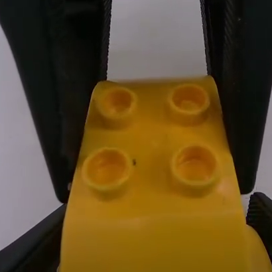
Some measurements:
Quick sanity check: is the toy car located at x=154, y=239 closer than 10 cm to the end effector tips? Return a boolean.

True

